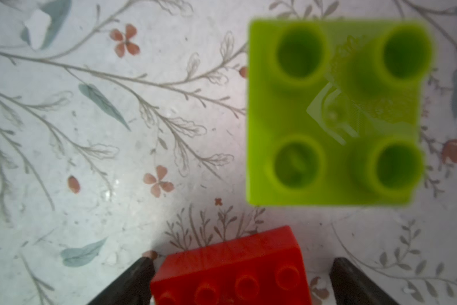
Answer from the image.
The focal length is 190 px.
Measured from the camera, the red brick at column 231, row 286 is 8 cm away.
